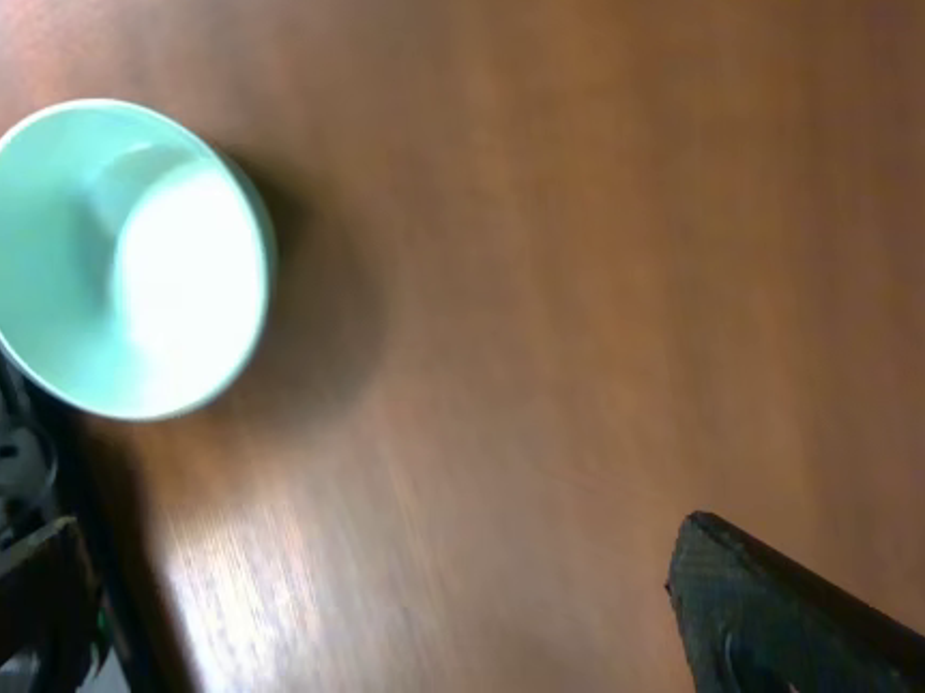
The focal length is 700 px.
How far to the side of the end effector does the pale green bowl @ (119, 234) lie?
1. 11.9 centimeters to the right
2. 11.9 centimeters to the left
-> 2
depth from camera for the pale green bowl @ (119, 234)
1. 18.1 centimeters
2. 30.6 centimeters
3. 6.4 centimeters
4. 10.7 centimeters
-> 2
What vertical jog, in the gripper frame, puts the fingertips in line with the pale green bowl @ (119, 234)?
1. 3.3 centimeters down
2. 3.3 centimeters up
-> 1
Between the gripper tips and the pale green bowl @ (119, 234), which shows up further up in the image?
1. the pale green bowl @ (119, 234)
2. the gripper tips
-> 1
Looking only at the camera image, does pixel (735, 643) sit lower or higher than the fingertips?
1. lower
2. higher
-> 1
